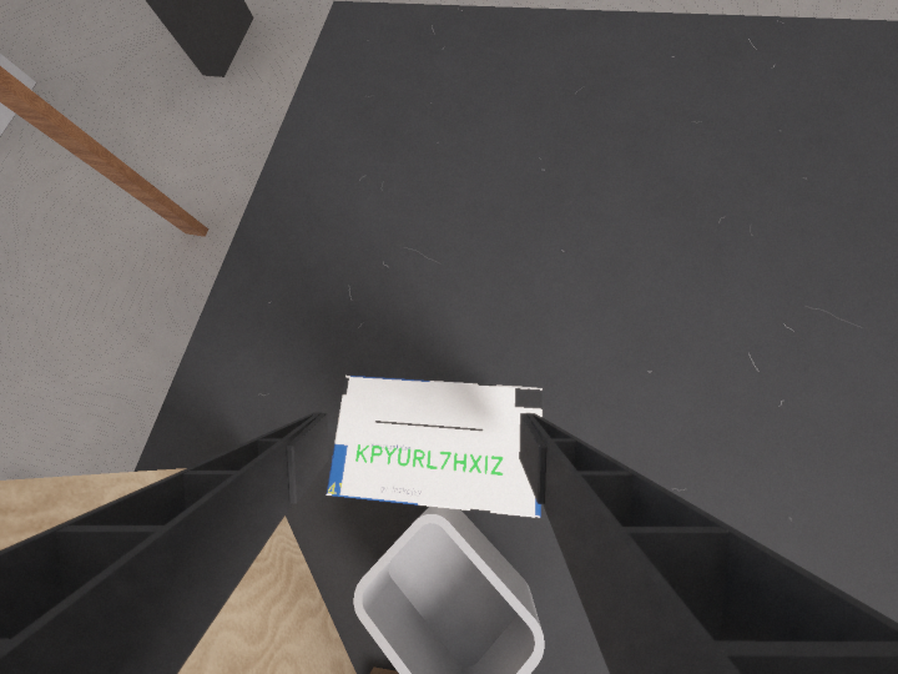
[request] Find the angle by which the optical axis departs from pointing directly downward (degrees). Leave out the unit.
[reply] 18
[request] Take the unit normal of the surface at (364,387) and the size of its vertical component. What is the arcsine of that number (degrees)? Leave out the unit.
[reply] 90
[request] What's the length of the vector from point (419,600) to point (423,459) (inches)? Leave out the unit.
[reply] 7.1
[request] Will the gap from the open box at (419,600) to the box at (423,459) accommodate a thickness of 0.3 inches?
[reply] Yep
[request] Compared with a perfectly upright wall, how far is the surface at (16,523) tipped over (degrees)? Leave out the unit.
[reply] 0
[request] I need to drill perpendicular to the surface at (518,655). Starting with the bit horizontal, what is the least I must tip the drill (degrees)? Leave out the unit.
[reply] 0
